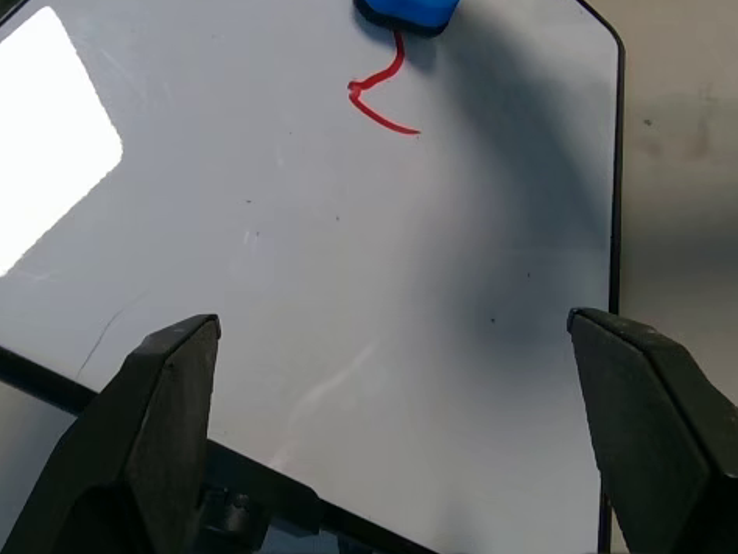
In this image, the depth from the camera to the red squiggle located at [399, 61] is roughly 12.3 centimeters.
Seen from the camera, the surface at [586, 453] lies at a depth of 10.9 centimeters.
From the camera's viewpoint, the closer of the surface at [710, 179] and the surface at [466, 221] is the surface at [466, 221].
